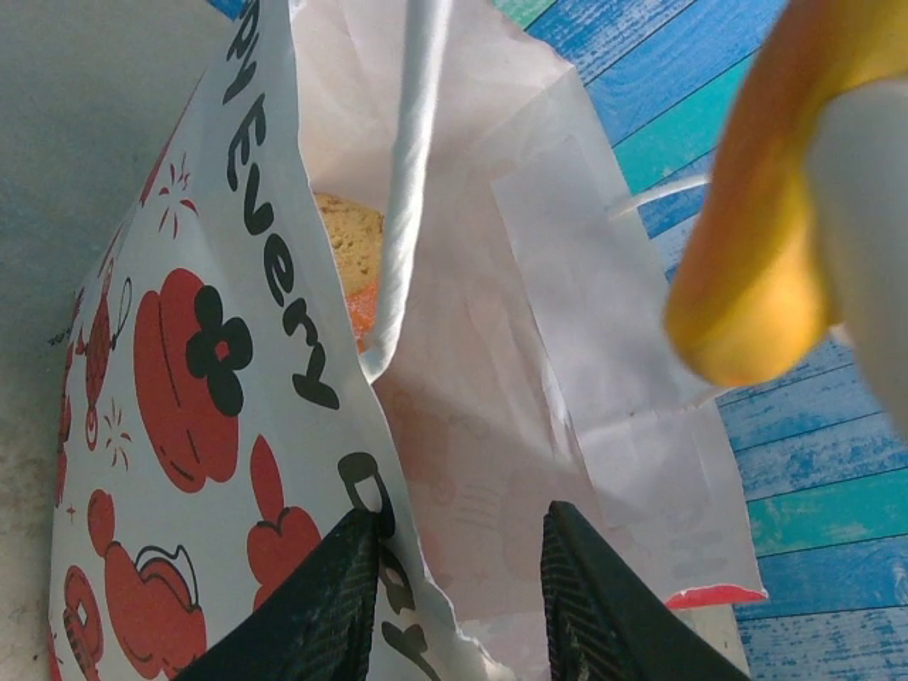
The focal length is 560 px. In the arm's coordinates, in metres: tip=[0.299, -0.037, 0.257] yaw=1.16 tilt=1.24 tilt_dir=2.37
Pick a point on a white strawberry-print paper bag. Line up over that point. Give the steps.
White strawberry-print paper bag: at (224, 432)
Going straight down, the gripper lands at: (61, 648)
Gap right in the picture ≈ -0.024 m (measured in the arm's xy plane; from this camera angle, the point appears right of the landing spot)
Gap up in the picture ≈ 0.030 m
Picture right, in the arm's axes = (cos(yaw), sin(yaw)) = (cos(1.16), sin(1.16)) = (0.399, 0.917)
Picture up, in the arm's axes = (-sin(yaw), cos(yaw)) = (-0.917, 0.399)
Move = gap right · picture right + gap up · picture up = -0.024 · (0.399, 0.917) + 0.030 · (-0.917, 0.399) = (-0.037, -0.010) m
Goal = tip + move = (0.299, -0.037) + (-0.037, -0.010) = (0.262, -0.047) m
Distance to move = √((-0.037)² + (-0.010)²) = 0.038 m
Lined up to begin with (within 0.02 m)? 0.038 ≥ 0.02, so no
